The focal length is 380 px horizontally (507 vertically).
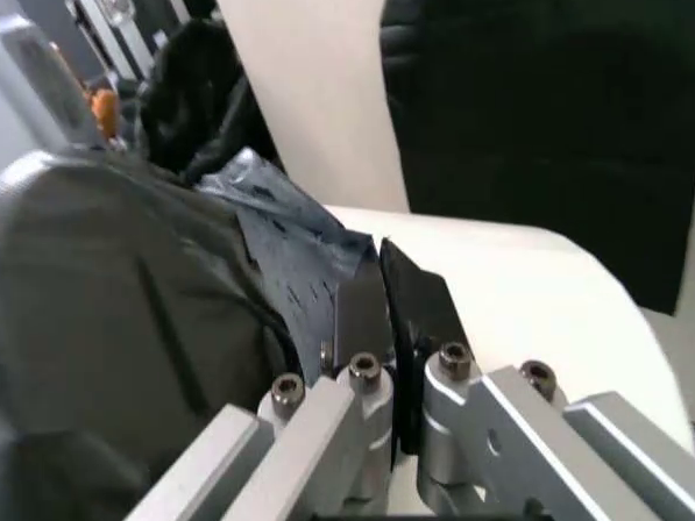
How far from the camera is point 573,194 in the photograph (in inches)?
14.23

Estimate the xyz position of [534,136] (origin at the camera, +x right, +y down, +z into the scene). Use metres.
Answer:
(0.179, -0.089, 0.362)

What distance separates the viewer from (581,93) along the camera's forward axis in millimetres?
315

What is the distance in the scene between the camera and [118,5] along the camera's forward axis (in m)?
0.979

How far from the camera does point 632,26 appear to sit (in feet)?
0.887

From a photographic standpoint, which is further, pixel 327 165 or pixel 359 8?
pixel 327 165

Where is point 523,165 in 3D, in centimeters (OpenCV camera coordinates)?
(17.9, -7.2, 38.5)

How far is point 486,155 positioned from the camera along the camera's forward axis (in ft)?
1.351

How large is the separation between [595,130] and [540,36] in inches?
2.99

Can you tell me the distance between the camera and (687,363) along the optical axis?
389 mm

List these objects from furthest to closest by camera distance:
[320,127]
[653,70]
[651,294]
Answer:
[320,127] → [651,294] → [653,70]

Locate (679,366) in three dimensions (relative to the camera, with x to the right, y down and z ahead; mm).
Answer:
(348, 84, 397)

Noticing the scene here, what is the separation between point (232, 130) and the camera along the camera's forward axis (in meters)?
0.794

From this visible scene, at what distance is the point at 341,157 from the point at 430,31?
311 mm

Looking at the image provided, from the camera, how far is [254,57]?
723 mm

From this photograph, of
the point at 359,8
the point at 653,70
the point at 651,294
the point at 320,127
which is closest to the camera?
the point at 653,70

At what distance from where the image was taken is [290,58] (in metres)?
0.637

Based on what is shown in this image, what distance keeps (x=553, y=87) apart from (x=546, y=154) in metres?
0.051

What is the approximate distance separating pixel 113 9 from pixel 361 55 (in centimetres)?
83.5

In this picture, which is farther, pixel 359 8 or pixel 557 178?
pixel 359 8

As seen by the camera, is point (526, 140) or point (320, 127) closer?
point (526, 140)

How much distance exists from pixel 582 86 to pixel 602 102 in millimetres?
18

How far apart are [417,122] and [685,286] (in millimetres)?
291
